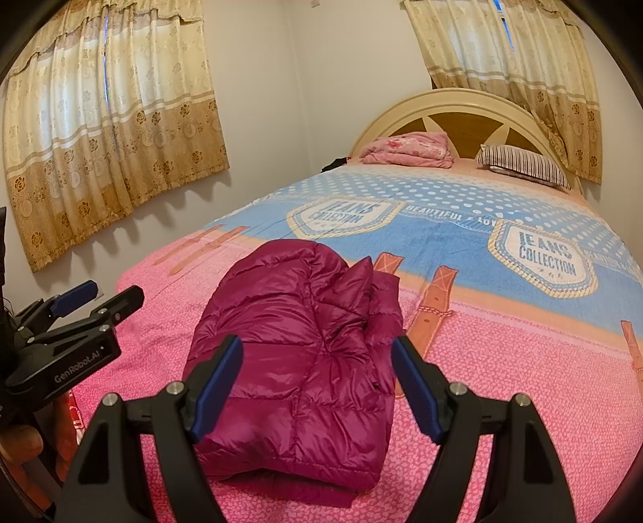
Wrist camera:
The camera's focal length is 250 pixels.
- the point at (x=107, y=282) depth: 1132 mm.
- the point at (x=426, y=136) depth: 1391 mm.
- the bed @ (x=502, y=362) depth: 229 mm.
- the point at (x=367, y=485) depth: 127 mm.
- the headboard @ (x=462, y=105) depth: 1189 mm.
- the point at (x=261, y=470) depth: 161 mm.
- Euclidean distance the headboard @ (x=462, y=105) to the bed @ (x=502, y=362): 1810 mm.
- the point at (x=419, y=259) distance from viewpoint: 453 mm.
